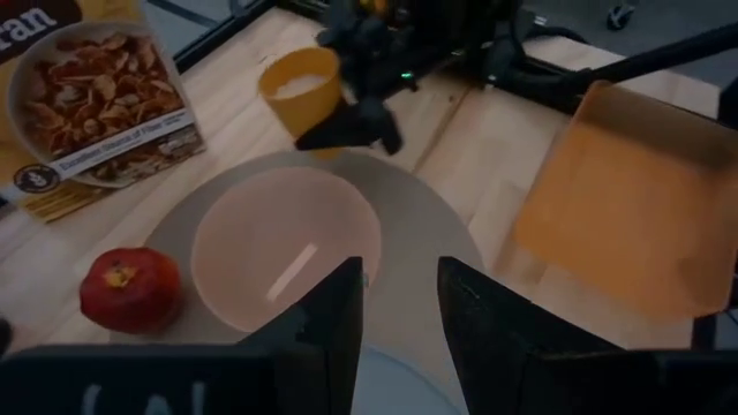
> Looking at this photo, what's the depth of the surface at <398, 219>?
43.8 centimeters
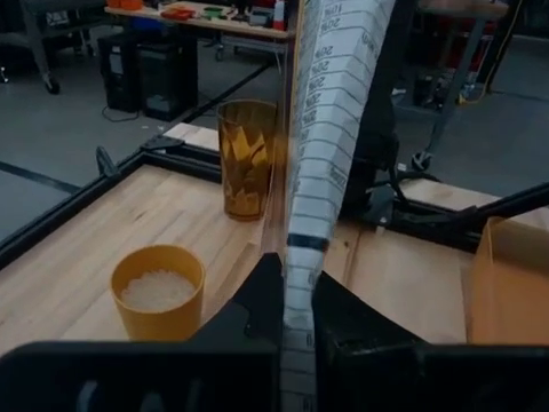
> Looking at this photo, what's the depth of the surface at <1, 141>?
223.6 centimeters
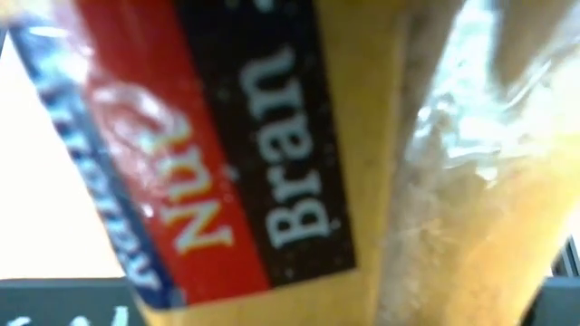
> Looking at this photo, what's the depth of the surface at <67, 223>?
36.7 centimeters
